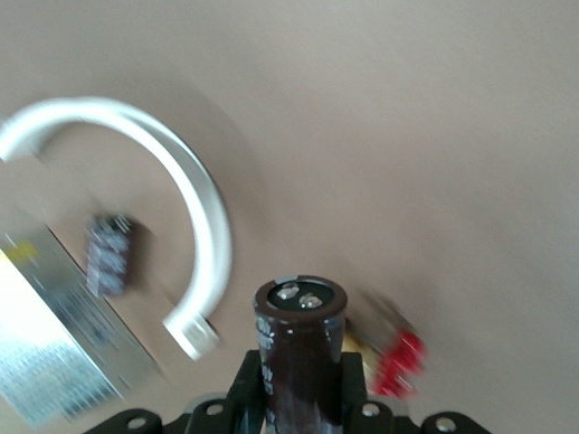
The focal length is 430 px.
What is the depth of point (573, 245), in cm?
22.8
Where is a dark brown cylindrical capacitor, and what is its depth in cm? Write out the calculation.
Position in the image: (301, 357)
Opposite edges: (263, 375), (341, 375)
Apparent size = 341 - 263 = 78 px
Real size ≈ 2.4 cm
Depth = focal length · real size / apparent size = 430 · 2.4 / 78 = 13.2 cm
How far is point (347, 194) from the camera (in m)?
0.248
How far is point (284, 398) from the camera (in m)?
0.132
